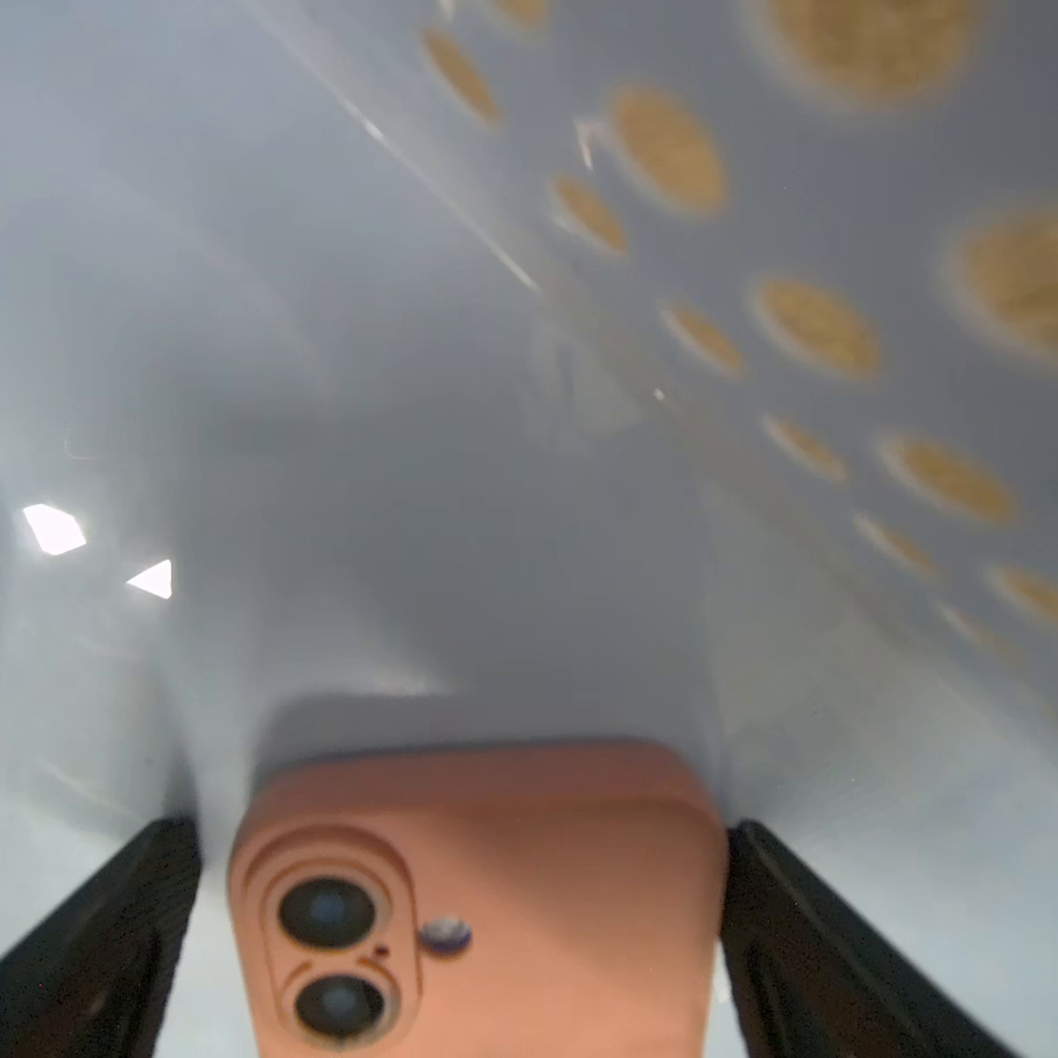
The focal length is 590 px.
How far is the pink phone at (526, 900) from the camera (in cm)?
8.4
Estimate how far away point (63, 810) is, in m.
0.084
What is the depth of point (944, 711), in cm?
10.2
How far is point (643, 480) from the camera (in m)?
0.082
